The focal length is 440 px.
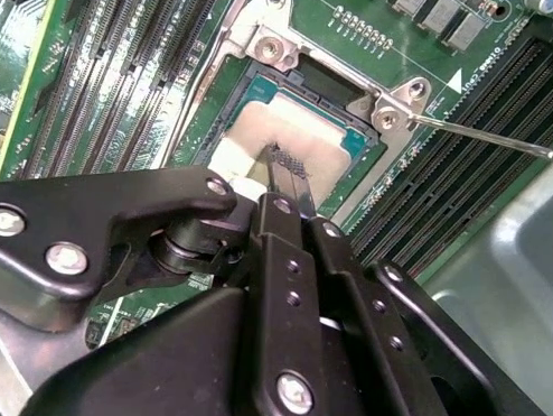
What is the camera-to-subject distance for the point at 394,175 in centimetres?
16.9

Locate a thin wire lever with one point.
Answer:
(496, 139)

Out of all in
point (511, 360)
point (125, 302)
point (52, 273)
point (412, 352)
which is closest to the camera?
point (52, 273)

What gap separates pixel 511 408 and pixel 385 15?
0.361ft

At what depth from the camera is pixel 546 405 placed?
140mm

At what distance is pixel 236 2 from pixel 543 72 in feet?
0.333

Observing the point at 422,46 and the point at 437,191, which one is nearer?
the point at 422,46

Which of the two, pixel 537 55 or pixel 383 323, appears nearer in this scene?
pixel 383 323

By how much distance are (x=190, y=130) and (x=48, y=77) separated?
0.047 metres

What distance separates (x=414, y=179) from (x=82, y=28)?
0.123 meters

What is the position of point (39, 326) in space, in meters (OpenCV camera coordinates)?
(-0.037, 0.018, 0.066)

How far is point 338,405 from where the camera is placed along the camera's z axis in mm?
75

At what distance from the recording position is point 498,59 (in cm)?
14.9

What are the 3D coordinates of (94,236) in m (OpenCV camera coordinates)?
(-0.032, 0.005, 0.075)

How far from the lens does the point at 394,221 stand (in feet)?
0.584

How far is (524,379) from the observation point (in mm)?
149

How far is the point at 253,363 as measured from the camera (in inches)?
2.60

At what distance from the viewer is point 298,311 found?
0.081 metres
